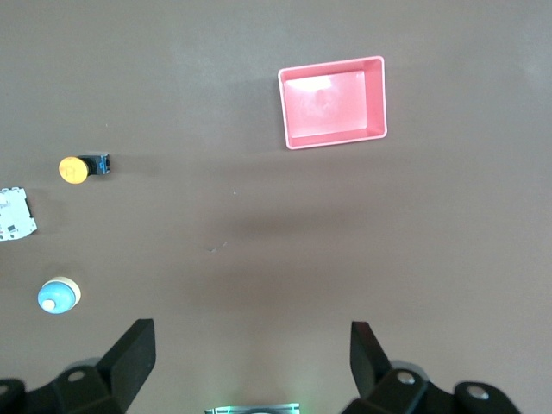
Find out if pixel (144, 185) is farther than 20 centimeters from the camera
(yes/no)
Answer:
Yes
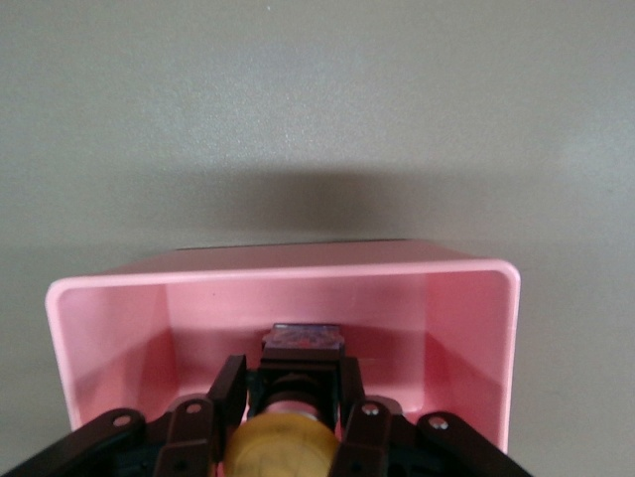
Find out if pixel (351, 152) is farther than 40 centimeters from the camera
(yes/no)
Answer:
No
